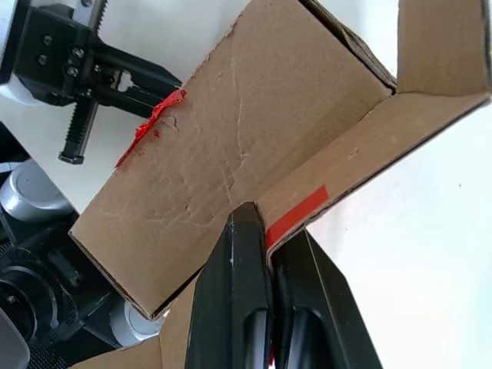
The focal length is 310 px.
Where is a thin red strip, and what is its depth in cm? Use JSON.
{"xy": [296, 213], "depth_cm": 6.8}
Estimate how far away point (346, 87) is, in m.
0.09
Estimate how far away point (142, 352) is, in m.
0.12
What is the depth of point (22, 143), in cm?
24.4
